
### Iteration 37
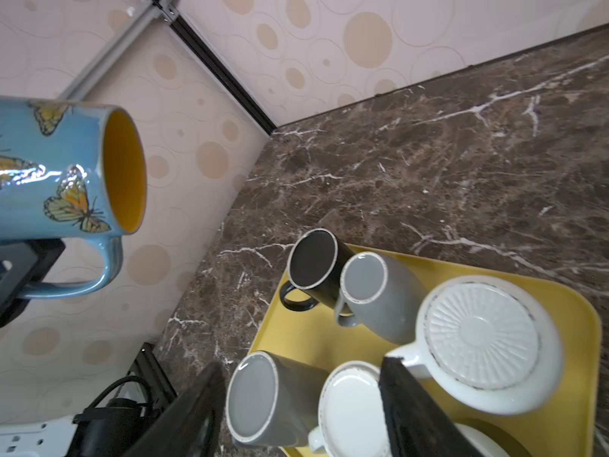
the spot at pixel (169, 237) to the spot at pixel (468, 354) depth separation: 53.2 centimeters
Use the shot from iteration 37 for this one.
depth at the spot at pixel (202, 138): 76.3 centimeters

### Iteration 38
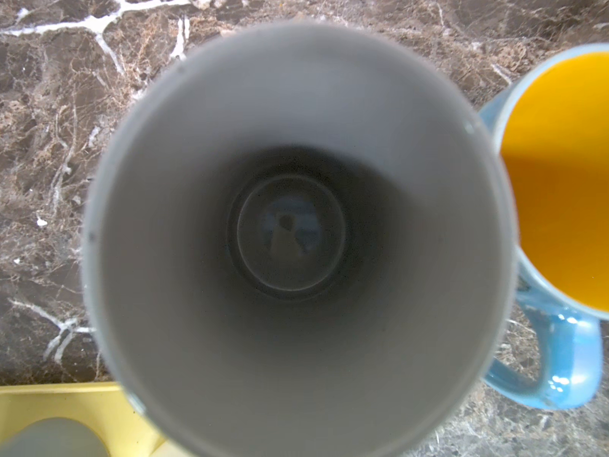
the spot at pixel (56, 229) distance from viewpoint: 19.0 centimeters
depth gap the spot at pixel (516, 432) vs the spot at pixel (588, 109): 8.7 centimeters
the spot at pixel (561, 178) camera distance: 12.9 centimeters
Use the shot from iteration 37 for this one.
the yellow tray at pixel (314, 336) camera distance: 38.0 centimeters
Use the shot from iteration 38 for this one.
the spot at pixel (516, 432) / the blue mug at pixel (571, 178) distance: 17.9 centimeters
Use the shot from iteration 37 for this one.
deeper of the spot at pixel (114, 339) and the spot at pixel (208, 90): the spot at pixel (208, 90)
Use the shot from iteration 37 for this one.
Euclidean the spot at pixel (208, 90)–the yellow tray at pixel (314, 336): 72.8 centimeters
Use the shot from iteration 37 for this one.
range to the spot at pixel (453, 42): 46.2 centimeters
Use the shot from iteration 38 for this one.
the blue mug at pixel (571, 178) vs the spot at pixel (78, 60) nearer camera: the blue mug at pixel (571, 178)
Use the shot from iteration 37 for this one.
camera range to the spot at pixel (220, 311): 55.8 centimeters
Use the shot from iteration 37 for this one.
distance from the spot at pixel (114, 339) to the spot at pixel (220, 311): 33.2 centimeters
